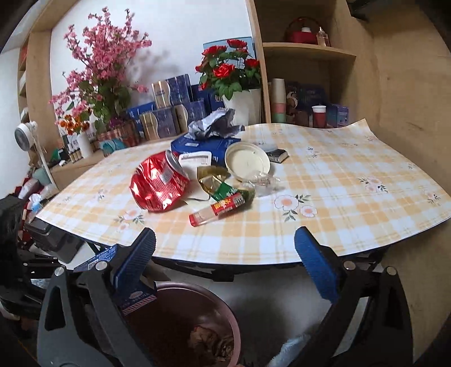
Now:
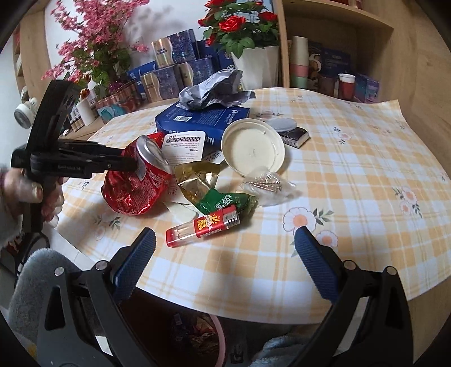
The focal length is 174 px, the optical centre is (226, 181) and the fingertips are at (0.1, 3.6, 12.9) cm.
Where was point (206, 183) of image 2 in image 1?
[218, 179]
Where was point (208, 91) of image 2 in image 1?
[210, 125]
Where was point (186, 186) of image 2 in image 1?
[204, 181]
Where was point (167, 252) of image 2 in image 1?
[190, 230]
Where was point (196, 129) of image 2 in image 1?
[204, 150]
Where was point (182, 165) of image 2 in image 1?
[201, 169]
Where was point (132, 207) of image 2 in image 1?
[158, 203]
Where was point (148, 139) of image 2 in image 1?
[172, 153]
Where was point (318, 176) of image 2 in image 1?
[296, 178]
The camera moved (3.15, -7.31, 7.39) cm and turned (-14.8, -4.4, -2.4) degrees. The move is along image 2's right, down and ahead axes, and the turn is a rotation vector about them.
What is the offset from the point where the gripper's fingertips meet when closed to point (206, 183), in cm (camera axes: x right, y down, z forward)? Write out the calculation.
Same point in image 1: (218, 179)
Lens distortion: small
With the camera's turn undone = (218, 179) rotated by (14.8, 4.4, 2.4) degrees = (232, 133)
Shift in y = 133 - 183 = -50 px
Pixels from centre = 133 - 181 = -48 px
Depth = (focal length × move down - pixels from centre × move ahead) / shift = (174 × (-7.31) - (-48) × 7.39) / (-50) = (-1271.94 - (-354.72)) / (-50) = -917.22 / (-50) = 18.3 cm
Right of the camera = (x - centre x) × depth / focal length = (206 - 226) × 18.3 / 174 = -2.1 cm
Down from the camera = (y - centre y) × depth / focal length = (183 - 181) × 18.3 / 174 = 0.2 cm
From the fingertips = (right, down, depth) - fingertips = (-2.1, 0.2, 18.3) - (0.1, 3.6, 12.9) = (-2.2, -3.4, 5.4) cm
Is that point where the fingertips would close? no
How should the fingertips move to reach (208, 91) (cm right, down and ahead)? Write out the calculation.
Same point in image 1: (210, 125)
Lens distortion: too large to triangulate
Depth by eye ≈ 28.5 cm
Right of the camera ≈ -3.2 cm
Down from the camera ≈ -16.3 cm
From the fingertips = (right, down, depth) - fingertips = (-3.2, -16.3, 28.5) - (0.1, 3.6, 12.9) = (-3.3, -19.9, 15.6) cm
Is that point where the fingertips would close? no
